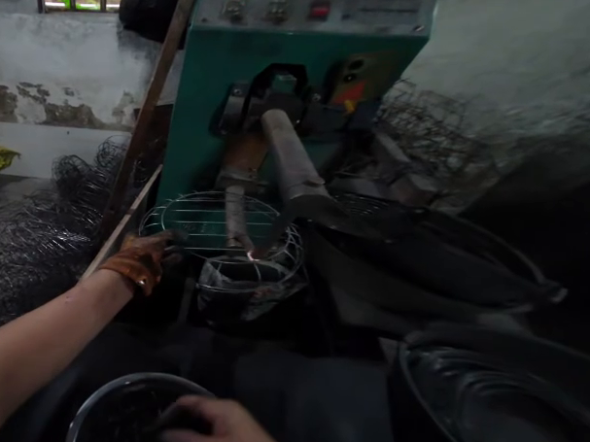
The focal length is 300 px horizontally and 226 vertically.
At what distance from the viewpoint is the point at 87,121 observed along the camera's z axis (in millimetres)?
1165

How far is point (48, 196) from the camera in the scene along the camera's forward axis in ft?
3.84

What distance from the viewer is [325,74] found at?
0.60 m

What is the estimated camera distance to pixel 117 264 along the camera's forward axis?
312 millimetres

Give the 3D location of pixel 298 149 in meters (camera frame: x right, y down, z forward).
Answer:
(0.006, -0.117, 0.433)

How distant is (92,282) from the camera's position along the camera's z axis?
286 mm

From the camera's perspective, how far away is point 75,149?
3.884 feet

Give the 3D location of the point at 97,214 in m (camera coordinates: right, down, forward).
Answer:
(-0.566, -0.021, 0.841)

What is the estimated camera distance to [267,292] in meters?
1.01

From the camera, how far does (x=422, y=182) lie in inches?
22.37

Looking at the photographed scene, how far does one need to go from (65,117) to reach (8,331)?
1390 mm

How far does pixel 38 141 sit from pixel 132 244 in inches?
52.91

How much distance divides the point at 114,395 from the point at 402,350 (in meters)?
0.58

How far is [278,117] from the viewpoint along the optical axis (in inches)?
20.62

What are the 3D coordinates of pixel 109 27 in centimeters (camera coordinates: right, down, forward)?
(-56.3, -92.2, 88.9)
